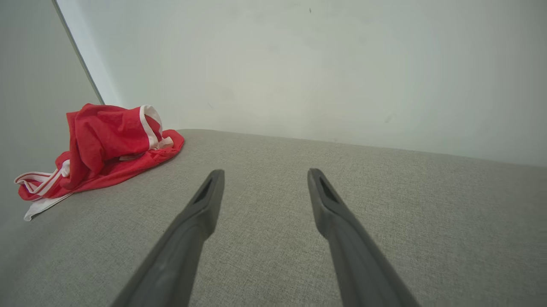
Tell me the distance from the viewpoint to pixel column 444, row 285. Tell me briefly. 15.4 centimetres, roughly.
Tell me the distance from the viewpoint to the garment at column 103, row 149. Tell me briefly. 35.2 centimetres, roughly.
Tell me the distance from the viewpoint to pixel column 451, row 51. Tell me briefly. 35.7 centimetres, roughly.
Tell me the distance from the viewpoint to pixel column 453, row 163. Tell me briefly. 28.4 centimetres, roughly.
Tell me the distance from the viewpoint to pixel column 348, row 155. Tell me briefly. 33.5 centimetres, roughly.
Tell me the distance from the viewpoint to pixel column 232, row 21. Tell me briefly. 52.7 centimetres, roughly.
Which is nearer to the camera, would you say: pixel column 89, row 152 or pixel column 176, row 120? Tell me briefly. Pixel column 89, row 152, it seems.
